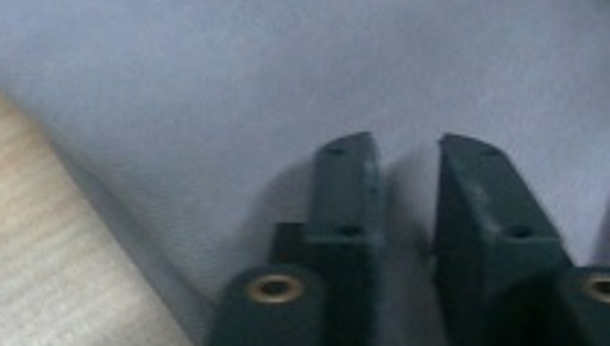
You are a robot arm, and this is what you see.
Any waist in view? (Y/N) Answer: N
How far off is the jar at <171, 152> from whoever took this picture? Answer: I'd need a view that shows the jar, and this one doesn't.
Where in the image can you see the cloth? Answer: <239, 7>
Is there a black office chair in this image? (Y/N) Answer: N
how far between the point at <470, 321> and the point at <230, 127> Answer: 5.0 cm
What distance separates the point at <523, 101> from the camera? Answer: 10.9 cm
